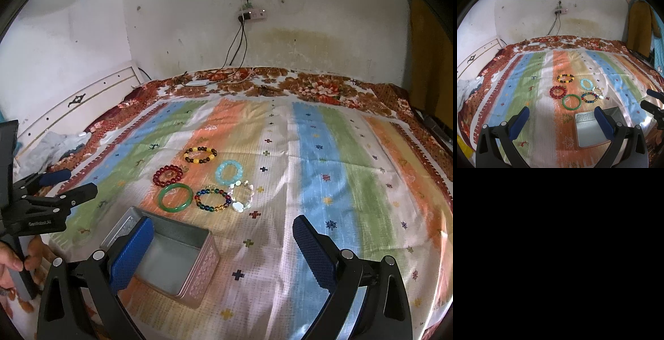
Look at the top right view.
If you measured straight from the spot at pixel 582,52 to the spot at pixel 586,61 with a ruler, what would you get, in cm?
17.3 cm
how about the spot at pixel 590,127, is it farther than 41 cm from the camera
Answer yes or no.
no
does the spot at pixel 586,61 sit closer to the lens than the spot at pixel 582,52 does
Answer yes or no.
yes
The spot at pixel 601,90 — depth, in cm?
33.9 cm
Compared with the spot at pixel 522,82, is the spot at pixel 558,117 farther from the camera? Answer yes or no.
no
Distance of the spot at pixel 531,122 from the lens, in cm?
22.4 cm
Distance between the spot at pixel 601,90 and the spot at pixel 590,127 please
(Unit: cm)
19.1 cm
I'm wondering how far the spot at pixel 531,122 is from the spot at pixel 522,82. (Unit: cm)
22.5 cm
